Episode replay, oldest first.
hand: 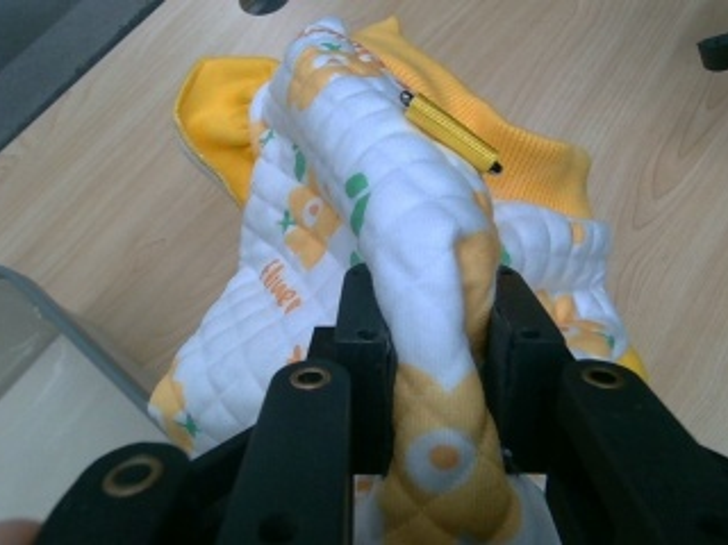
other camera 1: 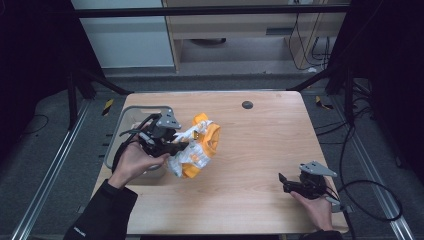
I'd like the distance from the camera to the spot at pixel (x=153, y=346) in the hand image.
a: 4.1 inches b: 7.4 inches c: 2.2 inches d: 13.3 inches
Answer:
d
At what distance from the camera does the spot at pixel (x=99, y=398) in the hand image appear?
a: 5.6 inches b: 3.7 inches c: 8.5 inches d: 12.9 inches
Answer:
d
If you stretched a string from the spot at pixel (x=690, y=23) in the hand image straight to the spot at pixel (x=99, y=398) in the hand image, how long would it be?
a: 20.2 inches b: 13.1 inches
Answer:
a
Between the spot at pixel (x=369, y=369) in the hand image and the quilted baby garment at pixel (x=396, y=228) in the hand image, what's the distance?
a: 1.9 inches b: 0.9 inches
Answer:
b
